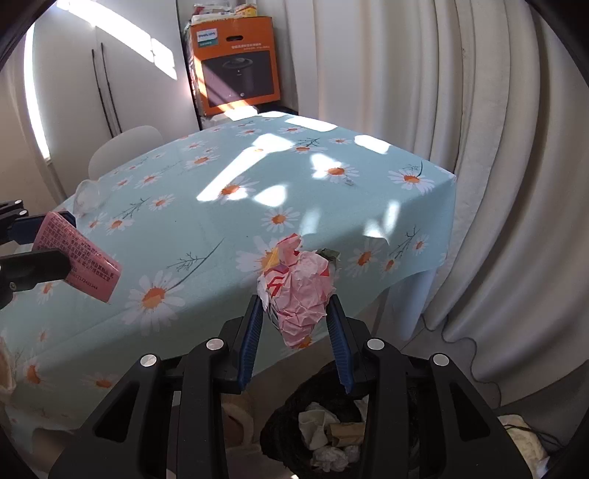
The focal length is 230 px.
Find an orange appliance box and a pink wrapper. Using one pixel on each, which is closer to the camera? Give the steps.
Orange appliance box: pixel (232, 55), depth ~ 79.1 cm
Pink wrapper: pixel (297, 288), depth ~ 10.5 cm
Depths: 10.5 < 79.1
Closer: pink wrapper
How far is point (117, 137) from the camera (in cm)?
70.3
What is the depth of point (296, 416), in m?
0.332
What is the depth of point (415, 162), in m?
0.286
